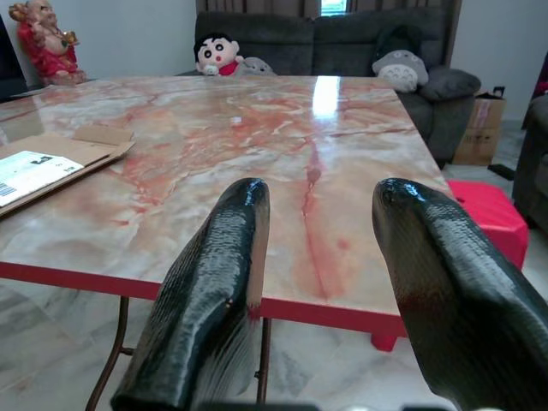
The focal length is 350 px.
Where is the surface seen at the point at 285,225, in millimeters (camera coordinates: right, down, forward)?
(11, 22, 300)

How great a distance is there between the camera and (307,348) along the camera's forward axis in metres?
1.014

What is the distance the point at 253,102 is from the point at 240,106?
1.56 inches

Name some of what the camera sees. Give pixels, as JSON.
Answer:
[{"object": "window", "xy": [334, 8]}, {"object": "couch", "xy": [282, 38]}]

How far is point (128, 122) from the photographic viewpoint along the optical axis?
0.605 m

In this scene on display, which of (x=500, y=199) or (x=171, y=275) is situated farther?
(x=500, y=199)

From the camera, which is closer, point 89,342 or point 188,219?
point 188,219

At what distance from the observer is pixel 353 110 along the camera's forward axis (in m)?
0.643

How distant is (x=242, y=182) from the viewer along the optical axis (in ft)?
0.304

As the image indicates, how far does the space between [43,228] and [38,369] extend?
3.037 feet

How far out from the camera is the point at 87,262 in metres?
0.264

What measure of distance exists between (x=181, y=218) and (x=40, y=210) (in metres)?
0.145

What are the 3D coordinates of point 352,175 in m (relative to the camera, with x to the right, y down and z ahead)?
(0.088, -0.028, 0.385)

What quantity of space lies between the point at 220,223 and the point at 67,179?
1.265 feet

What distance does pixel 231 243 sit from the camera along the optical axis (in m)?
0.063

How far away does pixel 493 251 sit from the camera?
2.39 inches

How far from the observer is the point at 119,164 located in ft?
1.421

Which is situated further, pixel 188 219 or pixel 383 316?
pixel 188 219
